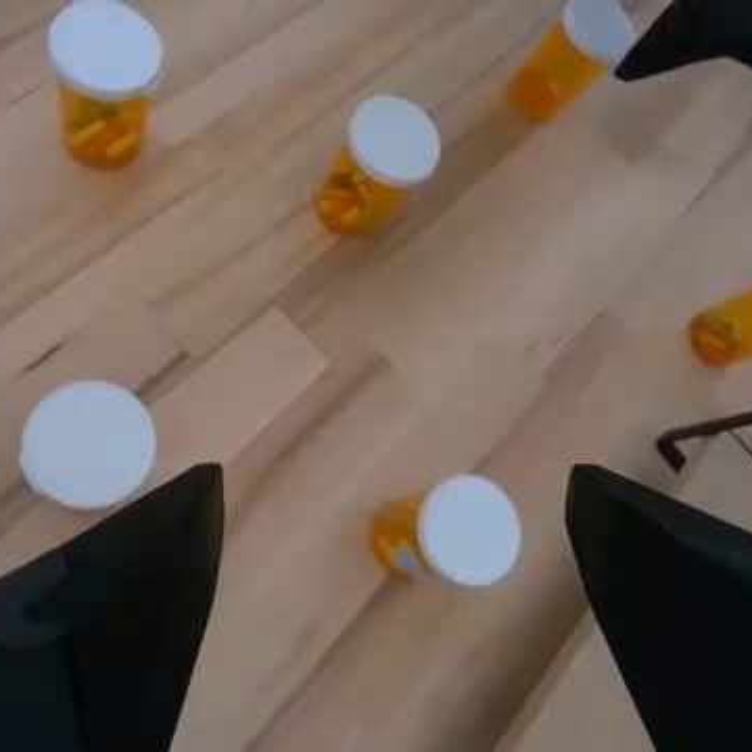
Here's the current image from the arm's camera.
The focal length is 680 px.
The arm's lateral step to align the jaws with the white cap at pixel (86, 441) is 10.1 centimeters to the left.
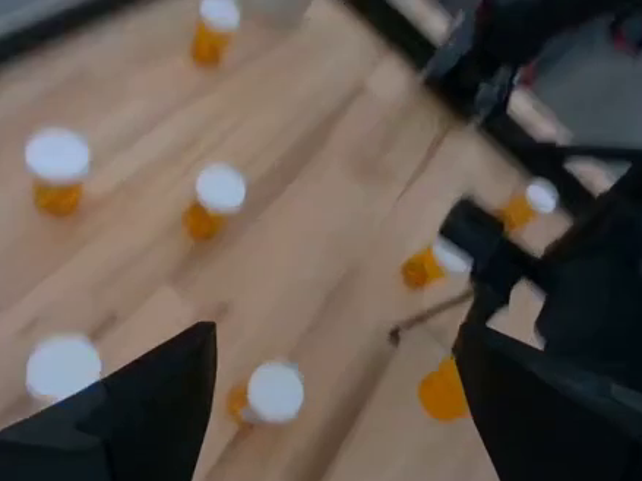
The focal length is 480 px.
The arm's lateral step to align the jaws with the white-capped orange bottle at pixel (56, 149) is 20.3 centimeters to the left.
